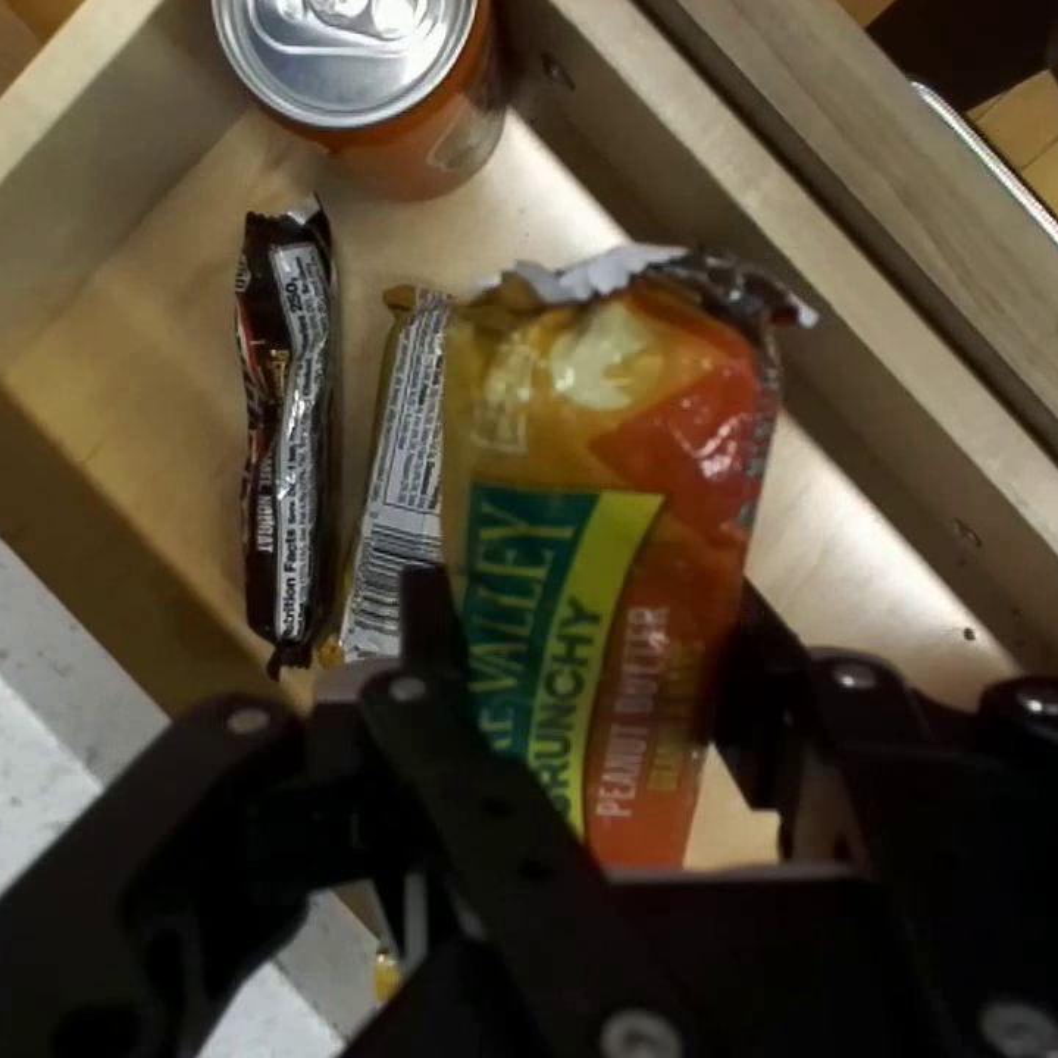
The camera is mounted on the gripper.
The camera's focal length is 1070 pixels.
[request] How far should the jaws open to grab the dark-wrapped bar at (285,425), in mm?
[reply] 27 millimetres
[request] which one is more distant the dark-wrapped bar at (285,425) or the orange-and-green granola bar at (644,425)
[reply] the dark-wrapped bar
